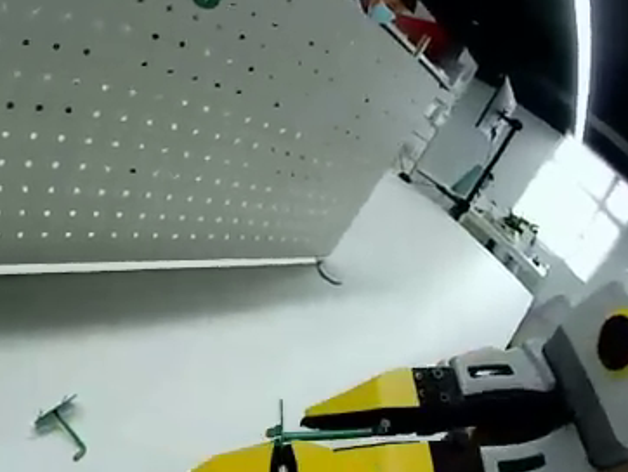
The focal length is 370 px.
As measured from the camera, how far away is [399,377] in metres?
0.142

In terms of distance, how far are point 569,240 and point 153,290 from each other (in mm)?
5375

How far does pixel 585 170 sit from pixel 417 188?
391.8 centimetres

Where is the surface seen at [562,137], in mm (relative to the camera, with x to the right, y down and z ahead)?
(3628, -1492, 4307)

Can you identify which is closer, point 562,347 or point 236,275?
point 562,347

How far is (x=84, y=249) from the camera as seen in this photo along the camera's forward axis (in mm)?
331

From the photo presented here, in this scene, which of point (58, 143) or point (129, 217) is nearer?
point (58, 143)

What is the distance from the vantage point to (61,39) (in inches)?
7.77

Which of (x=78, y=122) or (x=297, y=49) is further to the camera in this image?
(x=297, y=49)

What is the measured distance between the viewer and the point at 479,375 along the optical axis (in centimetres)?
14.8

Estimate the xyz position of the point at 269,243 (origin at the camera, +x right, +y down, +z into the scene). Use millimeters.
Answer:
(-64, 11, 532)

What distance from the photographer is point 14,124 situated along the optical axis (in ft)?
0.689

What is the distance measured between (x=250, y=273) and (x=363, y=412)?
0.402m

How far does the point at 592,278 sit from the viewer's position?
391.0 centimetres

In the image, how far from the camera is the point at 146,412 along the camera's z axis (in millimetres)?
260

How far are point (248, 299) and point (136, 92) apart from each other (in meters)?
0.291

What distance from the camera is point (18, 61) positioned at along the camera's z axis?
18.3cm
